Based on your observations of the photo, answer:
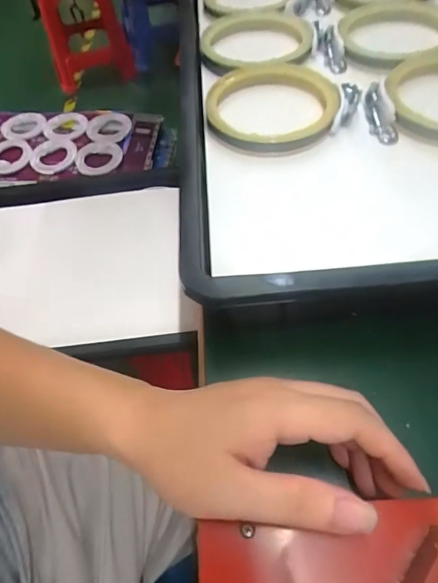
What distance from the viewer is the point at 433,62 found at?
40.1 cm

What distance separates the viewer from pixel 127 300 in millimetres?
814

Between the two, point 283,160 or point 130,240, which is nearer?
point 283,160

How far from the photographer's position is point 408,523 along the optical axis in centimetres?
21.0

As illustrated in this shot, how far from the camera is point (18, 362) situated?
282 millimetres

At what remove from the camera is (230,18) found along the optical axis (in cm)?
47.9

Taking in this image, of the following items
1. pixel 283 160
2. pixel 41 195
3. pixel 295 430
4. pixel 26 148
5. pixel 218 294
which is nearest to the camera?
pixel 295 430

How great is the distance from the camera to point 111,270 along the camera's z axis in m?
0.81

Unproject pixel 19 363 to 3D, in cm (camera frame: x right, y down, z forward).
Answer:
(-13.8, 5.0, 28.1)

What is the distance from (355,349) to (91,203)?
22.79 inches

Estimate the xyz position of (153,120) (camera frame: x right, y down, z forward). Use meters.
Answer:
(-0.203, -0.527, 1.256)

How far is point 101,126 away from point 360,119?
102.3cm

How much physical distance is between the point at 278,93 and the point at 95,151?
852 millimetres

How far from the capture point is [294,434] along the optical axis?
214 mm

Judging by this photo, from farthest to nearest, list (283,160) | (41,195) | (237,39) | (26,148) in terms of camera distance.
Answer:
(26,148)
(41,195)
(237,39)
(283,160)

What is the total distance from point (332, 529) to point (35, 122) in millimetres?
1367

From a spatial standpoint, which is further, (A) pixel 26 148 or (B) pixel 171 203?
(A) pixel 26 148

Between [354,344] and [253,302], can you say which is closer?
[253,302]

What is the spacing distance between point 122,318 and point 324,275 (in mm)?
619

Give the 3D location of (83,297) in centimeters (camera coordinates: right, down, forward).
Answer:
(-26.7, 1.3, 79.9)

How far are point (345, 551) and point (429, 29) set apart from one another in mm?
534

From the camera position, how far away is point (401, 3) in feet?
1.56

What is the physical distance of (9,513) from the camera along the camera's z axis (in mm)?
388
